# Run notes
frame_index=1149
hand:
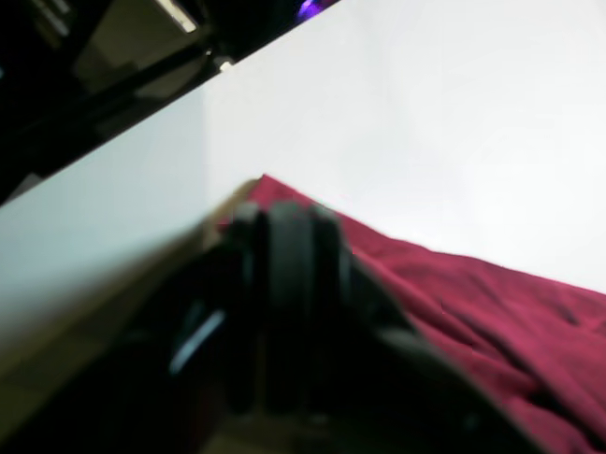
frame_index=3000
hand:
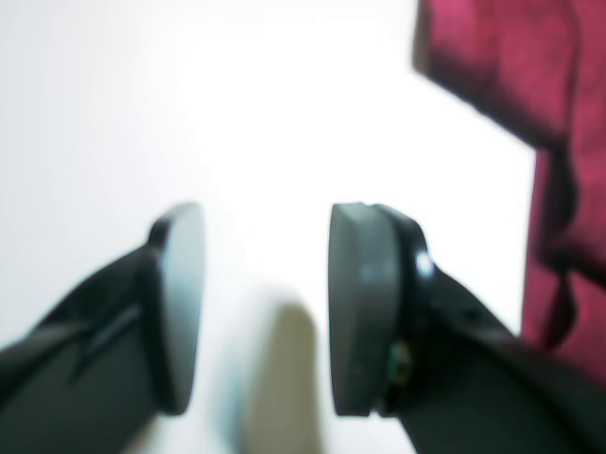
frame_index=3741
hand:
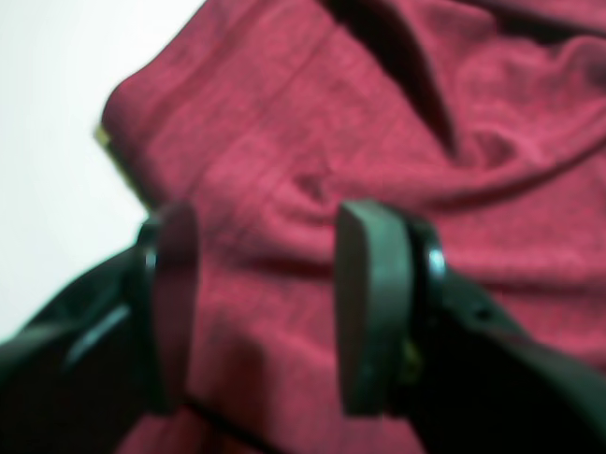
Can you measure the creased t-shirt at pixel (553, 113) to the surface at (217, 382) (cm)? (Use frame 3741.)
16.2 centimeters.
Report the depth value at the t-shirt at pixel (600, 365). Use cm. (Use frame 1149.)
31.4 centimeters.
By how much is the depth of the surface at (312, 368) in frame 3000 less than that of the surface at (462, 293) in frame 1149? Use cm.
17.0 centimeters.
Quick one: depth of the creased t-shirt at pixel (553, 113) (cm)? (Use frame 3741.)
20.6 centimeters.
